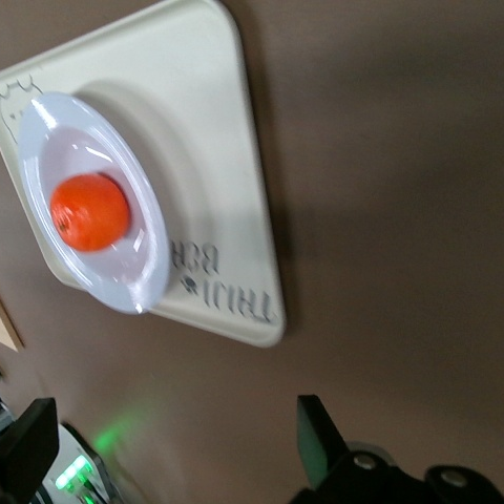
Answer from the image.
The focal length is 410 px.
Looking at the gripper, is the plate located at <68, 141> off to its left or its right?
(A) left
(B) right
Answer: A
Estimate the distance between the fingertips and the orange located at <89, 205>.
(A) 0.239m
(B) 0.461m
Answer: A
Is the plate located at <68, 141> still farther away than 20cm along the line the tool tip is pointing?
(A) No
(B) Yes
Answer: B
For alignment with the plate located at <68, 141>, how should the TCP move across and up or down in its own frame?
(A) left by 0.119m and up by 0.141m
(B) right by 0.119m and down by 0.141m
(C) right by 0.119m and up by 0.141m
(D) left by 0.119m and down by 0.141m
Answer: A
